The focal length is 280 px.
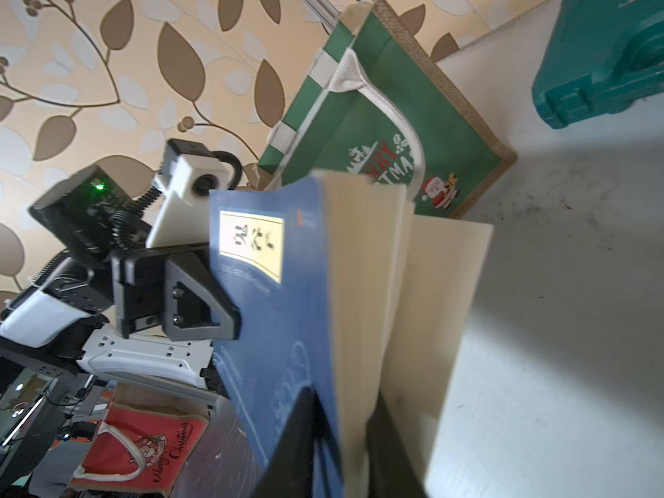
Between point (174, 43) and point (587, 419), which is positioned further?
point (174, 43)

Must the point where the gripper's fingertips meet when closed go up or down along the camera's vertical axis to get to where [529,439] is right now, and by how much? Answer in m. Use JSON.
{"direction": "down", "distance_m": 0.085}

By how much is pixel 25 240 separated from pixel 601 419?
3.235ft

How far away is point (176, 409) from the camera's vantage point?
814mm

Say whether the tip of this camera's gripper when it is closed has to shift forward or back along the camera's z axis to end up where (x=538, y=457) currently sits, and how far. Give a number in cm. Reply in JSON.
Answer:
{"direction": "forward", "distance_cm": 10.7}

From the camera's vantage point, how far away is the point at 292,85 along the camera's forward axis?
0.77m

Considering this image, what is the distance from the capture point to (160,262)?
0.736 feet

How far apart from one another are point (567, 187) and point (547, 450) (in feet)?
0.73

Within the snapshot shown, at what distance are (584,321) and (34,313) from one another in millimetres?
519

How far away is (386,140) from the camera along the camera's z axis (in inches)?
12.53

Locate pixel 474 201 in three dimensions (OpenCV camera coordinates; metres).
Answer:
(0.187, -0.058, 0.365)

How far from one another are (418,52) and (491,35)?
0.35m

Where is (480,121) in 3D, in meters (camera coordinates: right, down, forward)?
(0.175, -0.140, 0.325)

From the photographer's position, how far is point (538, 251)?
27.3cm

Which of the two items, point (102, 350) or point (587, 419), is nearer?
point (587, 419)

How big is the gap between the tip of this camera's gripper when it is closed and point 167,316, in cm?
19.2

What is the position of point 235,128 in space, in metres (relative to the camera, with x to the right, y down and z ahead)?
(-0.255, -0.299, 0.736)

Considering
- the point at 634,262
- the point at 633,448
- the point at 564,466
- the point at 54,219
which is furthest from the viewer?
the point at 54,219

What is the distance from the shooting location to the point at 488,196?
13.82 inches

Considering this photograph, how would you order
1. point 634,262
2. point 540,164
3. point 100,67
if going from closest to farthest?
point 634,262 → point 540,164 → point 100,67

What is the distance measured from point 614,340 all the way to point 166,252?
1.135 feet

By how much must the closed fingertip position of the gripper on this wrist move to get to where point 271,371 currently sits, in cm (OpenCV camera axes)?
(-3.1, 0.9, 4.7)

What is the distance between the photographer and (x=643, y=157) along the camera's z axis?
9.25 inches

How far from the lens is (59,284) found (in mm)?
279

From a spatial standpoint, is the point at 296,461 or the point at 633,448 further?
the point at 633,448

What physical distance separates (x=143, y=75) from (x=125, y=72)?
36 mm

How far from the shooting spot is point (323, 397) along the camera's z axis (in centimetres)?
8.3
